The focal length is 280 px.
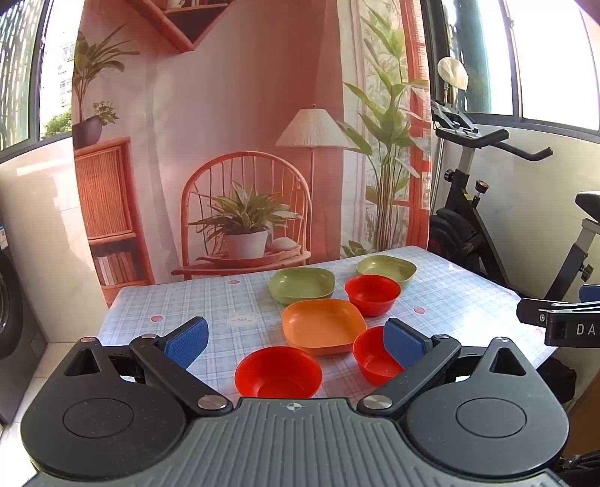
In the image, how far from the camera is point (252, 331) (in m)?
0.515

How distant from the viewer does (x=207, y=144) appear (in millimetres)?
735

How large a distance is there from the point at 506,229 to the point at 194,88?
4.451 feet

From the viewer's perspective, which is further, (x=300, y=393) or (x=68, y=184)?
(x=68, y=184)

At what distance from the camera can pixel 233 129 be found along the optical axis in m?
0.739

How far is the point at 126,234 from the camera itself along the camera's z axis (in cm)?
74.9

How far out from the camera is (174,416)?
52 millimetres

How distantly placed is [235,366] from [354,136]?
767 mm

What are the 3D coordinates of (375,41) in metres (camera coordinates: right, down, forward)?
(0.281, -0.732, 0.734)

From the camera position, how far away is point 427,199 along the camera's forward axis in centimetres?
100.7

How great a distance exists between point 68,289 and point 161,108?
101.3cm

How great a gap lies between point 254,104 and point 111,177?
472 mm

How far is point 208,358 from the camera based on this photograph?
0.444 meters

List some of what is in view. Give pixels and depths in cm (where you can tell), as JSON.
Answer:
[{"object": "orange square plate", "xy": [323, 326], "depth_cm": 51.7}, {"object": "washing machine", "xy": [11, 299]}, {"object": "printed backdrop", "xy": [244, 131], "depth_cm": 75.0}]

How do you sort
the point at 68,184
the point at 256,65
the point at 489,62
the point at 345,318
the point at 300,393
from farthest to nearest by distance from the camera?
the point at 489,62, the point at 68,184, the point at 256,65, the point at 345,318, the point at 300,393

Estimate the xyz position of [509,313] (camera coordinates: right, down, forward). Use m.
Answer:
(0.495, 0.139, 0.494)

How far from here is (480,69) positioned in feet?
3.463

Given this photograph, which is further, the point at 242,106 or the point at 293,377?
the point at 242,106
